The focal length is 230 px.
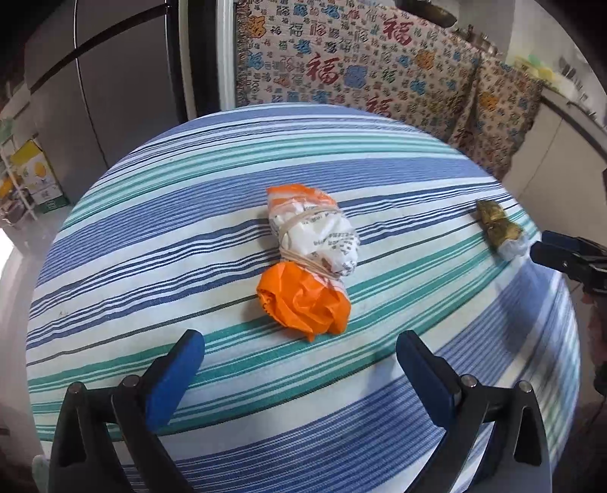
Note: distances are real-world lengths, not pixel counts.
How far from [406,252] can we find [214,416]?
163 millimetres

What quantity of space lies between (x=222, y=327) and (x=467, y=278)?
18.2 cm

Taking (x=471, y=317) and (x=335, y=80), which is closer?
(x=471, y=317)

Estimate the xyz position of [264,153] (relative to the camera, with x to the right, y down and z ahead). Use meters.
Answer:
(-0.037, -0.115, 0.227)

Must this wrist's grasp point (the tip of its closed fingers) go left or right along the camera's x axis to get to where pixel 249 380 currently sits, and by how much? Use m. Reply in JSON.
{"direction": "left", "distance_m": 0.025}

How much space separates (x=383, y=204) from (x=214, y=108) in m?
0.745

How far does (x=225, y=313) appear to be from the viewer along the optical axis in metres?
0.122

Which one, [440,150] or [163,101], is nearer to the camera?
[440,150]

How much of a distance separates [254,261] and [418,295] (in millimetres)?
110

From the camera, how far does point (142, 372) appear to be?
0.310 feet

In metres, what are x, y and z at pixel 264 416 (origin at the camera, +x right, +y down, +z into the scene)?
(-0.017, 0.074, 0.092)

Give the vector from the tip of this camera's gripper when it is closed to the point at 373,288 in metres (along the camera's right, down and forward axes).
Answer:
(0.047, -0.017, 0.010)

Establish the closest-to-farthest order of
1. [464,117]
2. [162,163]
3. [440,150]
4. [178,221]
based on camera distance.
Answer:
1. [178,221]
2. [162,163]
3. [440,150]
4. [464,117]

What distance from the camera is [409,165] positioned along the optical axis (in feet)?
0.818

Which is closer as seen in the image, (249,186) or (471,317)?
(471,317)

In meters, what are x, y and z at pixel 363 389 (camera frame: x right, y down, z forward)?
(0.033, 0.066, 0.103)

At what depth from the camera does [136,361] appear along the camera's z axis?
97mm

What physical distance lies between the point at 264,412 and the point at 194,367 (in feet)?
0.130

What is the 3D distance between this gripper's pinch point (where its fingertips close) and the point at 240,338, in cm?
3.5

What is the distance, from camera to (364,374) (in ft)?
0.355

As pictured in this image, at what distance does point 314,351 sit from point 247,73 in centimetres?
85.4

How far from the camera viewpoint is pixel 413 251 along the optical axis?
0.162 m

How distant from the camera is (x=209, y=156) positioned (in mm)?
219

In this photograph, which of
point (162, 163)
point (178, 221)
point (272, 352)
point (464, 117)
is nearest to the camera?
point (272, 352)

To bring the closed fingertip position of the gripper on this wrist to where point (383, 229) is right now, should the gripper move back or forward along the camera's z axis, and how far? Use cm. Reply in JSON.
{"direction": "forward", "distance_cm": 4.1}

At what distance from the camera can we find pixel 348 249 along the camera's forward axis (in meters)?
0.116

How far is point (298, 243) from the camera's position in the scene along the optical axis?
0.121 m
